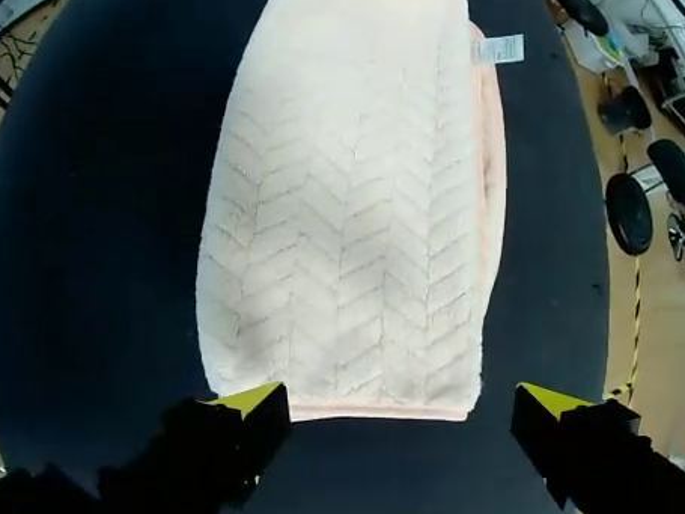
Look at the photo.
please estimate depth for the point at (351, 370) 15.8 centimetres, roughly.
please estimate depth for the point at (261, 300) 16.3 centimetres, roughly.
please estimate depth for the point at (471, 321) 17.1 centimetres, roughly.
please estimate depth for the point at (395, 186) 18.4 centimetres, roughly.
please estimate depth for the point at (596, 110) 111.1 centimetres, roughly.
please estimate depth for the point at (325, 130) 18.2 centimetres, roughly.
